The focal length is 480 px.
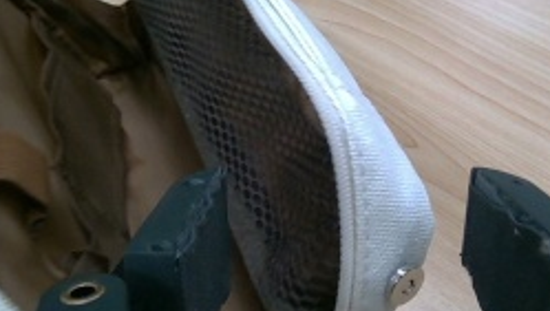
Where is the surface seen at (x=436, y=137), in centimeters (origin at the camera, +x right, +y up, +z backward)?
(7.8, 0.8, -22.7)

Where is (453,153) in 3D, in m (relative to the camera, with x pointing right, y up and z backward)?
(0.084, 0.001, -0.219)

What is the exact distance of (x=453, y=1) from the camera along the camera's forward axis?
0.965 feet

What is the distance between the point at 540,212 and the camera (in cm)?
7.6

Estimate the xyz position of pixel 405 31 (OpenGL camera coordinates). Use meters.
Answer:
(0.077, 0.073, -0.281)

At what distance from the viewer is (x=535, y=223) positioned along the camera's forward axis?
74mm

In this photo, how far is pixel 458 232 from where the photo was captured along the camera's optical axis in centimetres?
19.3

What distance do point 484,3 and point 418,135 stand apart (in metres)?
0.118

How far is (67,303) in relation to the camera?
0.066m

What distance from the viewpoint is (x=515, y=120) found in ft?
0.743

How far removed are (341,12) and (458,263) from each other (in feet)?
0.593

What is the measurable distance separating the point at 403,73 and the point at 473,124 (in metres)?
0.050

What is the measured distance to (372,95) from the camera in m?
0.252

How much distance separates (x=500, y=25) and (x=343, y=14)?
9.3 cm

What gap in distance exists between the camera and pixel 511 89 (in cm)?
24.0

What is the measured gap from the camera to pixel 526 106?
9.06 inches
